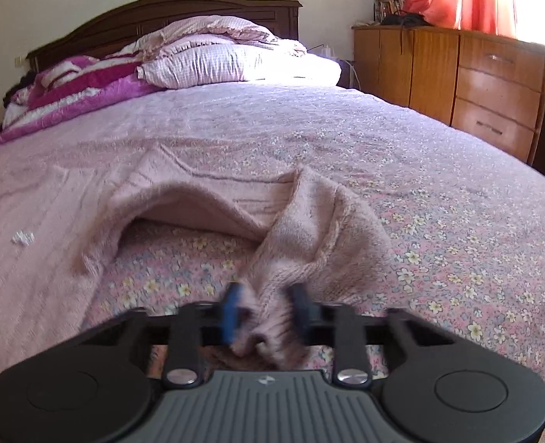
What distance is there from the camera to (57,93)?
132.4 centimetres

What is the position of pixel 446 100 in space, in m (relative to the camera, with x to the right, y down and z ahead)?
(0.962, -0.670, 1.292)

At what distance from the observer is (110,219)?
0.197m

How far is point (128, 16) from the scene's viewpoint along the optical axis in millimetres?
1533

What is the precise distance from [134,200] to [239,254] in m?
0.088

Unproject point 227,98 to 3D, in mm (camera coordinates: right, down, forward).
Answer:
(-139, -381, 833)

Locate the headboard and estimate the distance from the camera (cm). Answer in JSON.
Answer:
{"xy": [160, 16], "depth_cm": 160.9}

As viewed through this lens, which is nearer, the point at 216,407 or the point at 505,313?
the point at 216,407

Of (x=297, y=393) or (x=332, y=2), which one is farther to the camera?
(x=332, y=2)

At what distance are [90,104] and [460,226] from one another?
1359mm

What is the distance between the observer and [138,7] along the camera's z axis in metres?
1.519

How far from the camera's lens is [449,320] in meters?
0.146

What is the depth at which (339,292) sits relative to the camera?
6.18 inches

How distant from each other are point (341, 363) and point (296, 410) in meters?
0.019

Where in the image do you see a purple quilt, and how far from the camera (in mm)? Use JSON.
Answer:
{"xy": [88, 84], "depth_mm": 1329}

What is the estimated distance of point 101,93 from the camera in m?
1.030

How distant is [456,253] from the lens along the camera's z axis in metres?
0.197

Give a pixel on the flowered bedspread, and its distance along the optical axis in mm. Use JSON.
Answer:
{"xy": [462, 251], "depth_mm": 197}

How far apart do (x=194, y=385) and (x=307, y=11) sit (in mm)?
2498

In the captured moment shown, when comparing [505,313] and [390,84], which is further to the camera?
[390,84]
